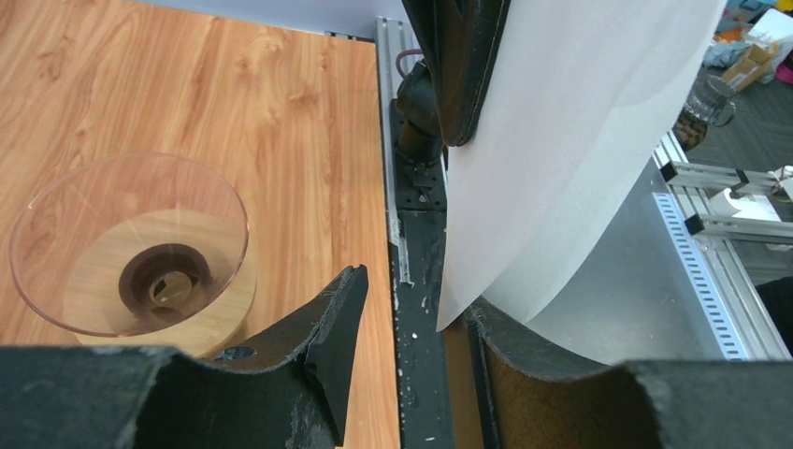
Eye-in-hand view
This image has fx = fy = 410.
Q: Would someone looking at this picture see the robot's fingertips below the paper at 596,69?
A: Yes
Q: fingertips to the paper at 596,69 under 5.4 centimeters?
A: No
